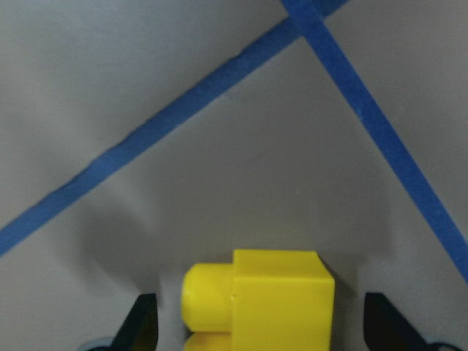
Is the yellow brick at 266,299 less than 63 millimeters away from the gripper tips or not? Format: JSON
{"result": true}
